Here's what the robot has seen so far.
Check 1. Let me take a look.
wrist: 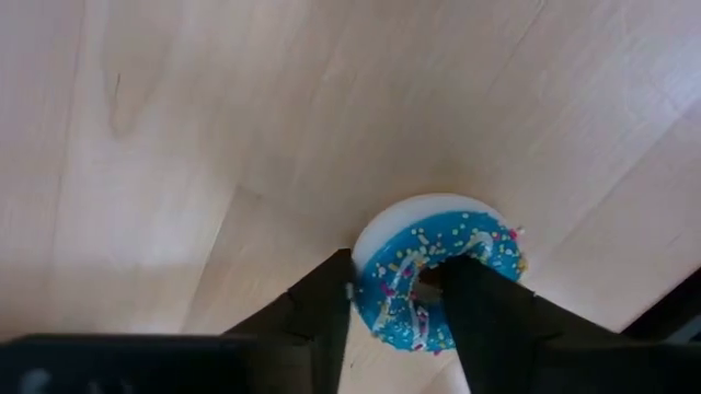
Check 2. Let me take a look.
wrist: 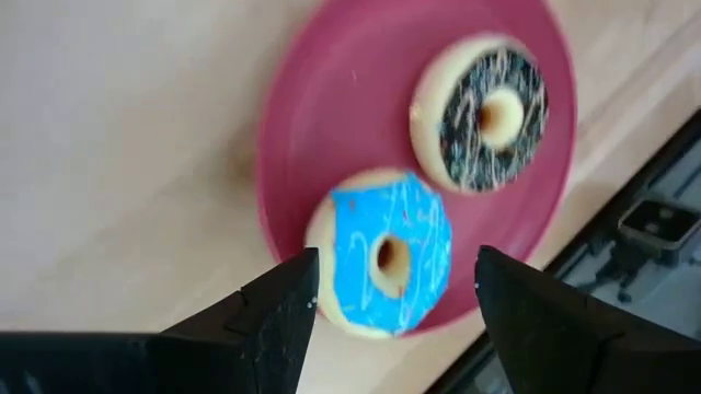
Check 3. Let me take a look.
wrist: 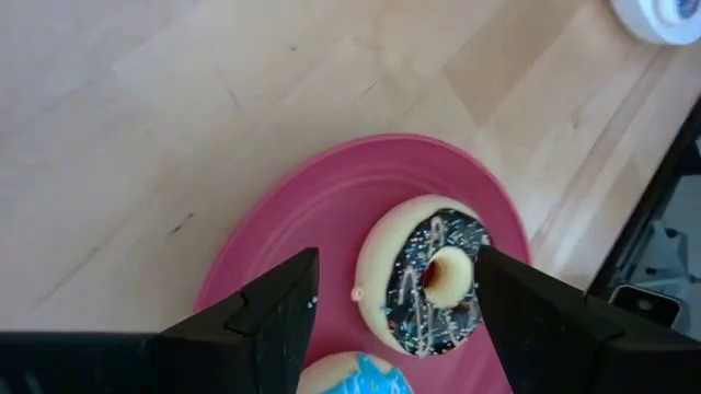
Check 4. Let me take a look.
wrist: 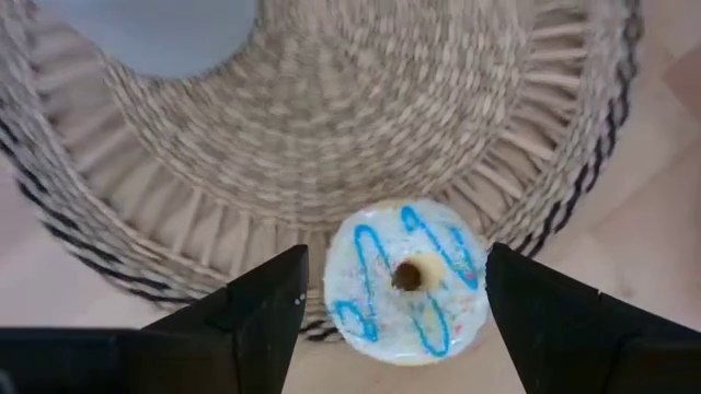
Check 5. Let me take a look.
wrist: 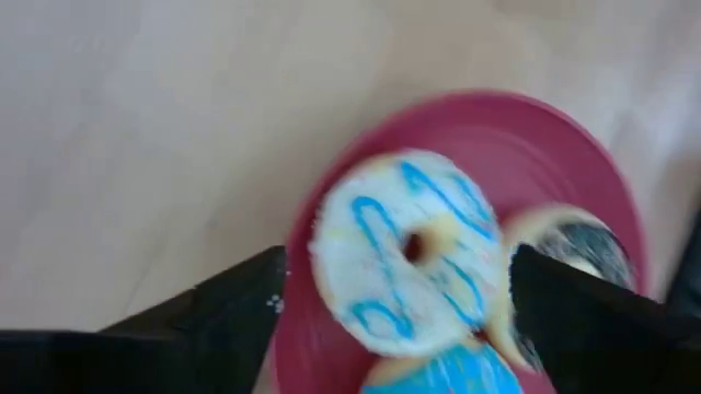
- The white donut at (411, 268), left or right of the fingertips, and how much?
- right 1.2 cm
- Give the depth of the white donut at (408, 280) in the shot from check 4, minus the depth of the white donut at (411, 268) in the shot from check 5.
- 3.8 cm
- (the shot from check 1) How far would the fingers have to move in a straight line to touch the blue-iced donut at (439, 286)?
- about 1.9 cm
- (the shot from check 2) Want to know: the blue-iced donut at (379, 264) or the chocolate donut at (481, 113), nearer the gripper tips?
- the blue-iced donut
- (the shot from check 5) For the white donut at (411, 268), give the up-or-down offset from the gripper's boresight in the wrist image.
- down 1.5 cm
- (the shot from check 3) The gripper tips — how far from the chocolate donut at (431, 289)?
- about 7.9 cm
